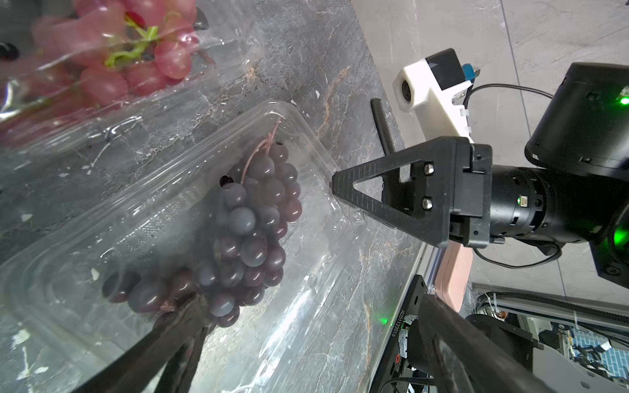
Suppose you drive the end effector forward by 2 cm. Would you still come up short of the container at pixel column 85, row 245? Yes or no? yes
Is the container at pixel column 85, row 245 located at the right of the gripper, in this picture? Yes or no? no
